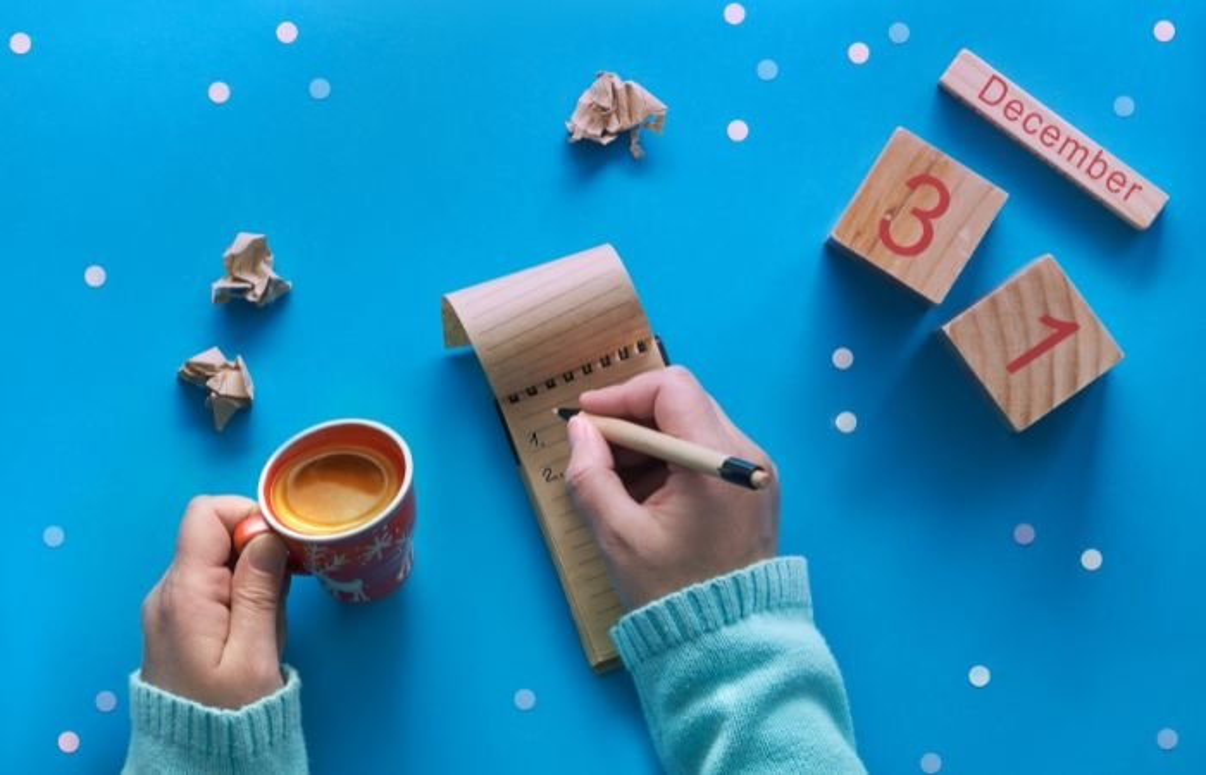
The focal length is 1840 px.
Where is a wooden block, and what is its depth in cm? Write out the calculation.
Location: (1053, 140)
Endpoints: (950, 66), (1158, 214)
Span in pixels = √((1158 − 950)² + (214 − 66)²) = 255 px
True span ≈ 11.8 cm
Distance = focal length × true span ÷ span in pixels = 1840 × 11.8 ÷ 255 = 85.1 cm
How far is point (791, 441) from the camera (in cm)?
83.0
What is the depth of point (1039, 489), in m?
0.838
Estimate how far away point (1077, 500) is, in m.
0.839
